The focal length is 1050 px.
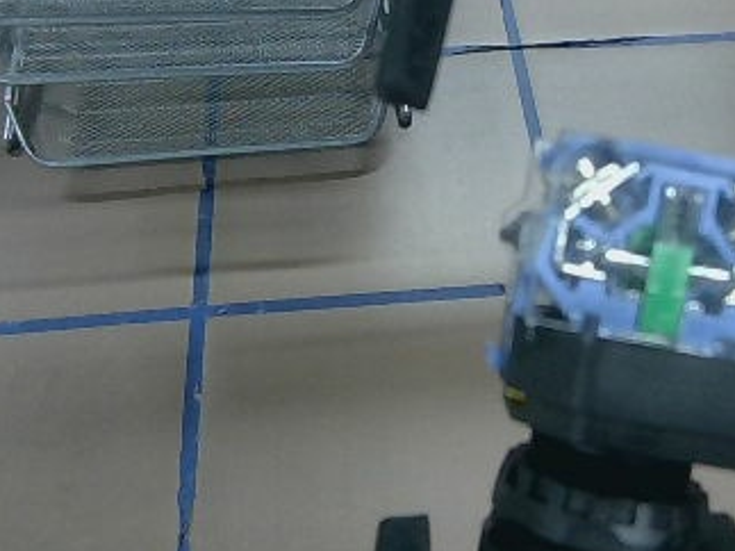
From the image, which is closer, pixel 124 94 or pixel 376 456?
pixel 376 456

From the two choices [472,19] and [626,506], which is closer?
[626,506]

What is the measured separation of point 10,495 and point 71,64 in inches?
11.89

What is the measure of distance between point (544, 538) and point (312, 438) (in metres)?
0.510

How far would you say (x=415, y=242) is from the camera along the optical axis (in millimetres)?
716

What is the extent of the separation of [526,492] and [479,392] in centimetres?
51.9

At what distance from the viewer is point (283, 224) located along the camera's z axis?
73.0 cm

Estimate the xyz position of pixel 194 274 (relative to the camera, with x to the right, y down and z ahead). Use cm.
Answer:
(-11.2, -0.1, 70.7)

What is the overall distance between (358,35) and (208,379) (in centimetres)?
25.3

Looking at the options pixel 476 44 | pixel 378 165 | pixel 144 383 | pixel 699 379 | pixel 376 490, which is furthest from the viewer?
pixel 476 44

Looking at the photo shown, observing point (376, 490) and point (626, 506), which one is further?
point (376, 490)

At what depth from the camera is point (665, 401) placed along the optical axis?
0.388 feet

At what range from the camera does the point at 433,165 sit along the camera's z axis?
0.758 metres

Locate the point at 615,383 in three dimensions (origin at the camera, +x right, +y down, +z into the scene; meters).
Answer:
(0.028, 0.012, 0.118)

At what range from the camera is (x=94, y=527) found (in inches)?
23.77

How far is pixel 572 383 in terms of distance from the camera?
119mm

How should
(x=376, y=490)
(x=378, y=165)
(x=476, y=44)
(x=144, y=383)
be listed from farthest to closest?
1. (x=476, y=44)
2. (x=378, y=165)
3. (x=144, y=383)
4. (x=376, y=490)

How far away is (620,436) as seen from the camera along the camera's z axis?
119 millimetres

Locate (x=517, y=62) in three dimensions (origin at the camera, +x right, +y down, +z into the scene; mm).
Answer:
(119, -170, 823)

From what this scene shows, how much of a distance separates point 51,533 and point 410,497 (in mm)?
195

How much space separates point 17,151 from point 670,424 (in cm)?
72.9

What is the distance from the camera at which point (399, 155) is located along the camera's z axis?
76.5 cm

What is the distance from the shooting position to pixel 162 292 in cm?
69.9
